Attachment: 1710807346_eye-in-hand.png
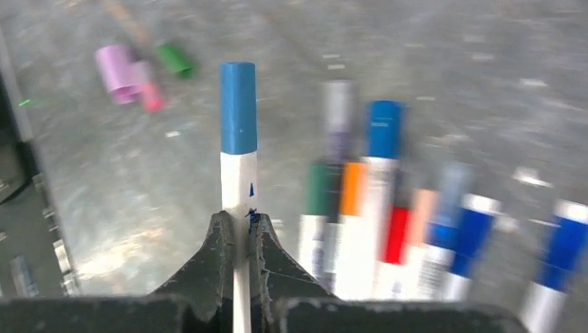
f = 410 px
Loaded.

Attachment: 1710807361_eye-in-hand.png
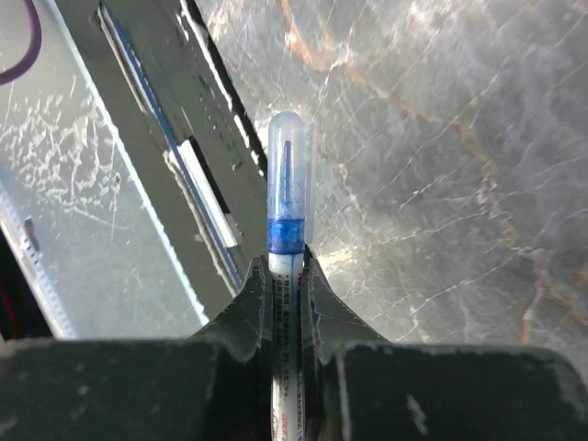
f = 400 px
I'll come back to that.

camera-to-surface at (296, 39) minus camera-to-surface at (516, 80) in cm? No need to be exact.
5 centimeters behind.
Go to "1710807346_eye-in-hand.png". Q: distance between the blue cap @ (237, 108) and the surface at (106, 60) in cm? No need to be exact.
Just about 22 centimeters.
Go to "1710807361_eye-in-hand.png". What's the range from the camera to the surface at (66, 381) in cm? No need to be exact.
Looks like 3 centimeters.
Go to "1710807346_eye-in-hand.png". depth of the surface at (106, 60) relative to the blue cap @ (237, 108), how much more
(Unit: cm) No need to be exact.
I'd say 17 centimeters.
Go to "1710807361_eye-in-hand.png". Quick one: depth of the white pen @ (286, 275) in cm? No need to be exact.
Maybe 12 centimeters.
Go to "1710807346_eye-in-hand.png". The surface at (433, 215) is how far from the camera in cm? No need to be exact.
22 centimeters.
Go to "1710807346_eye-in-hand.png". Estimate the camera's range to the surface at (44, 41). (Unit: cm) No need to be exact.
The surface at (44, 41) sits about 37 centimeters away.
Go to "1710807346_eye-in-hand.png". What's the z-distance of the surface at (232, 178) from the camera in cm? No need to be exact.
Around 14 centimeters.
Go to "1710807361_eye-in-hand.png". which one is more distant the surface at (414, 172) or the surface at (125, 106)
The surface at (125, 106) is further away.
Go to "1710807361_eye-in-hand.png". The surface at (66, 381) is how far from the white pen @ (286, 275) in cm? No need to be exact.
Somewhere around 9 centimeters.
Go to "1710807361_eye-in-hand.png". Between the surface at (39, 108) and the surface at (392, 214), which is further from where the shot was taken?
The surface at (39, 108) is further.
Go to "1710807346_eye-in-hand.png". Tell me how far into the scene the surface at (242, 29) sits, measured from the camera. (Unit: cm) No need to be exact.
The camera is 28 centimeters from the surface at (242, 29).
